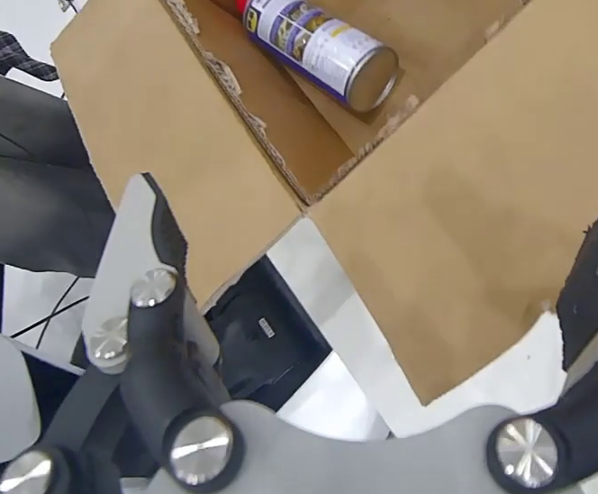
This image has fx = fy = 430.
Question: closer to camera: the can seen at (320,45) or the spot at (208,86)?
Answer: The spot at (208,86).

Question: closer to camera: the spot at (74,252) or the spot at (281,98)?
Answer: The spot at (281,98).

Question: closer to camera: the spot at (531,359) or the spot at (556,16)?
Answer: The spot at (556,16).

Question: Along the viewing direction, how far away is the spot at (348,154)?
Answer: Around 392mm.

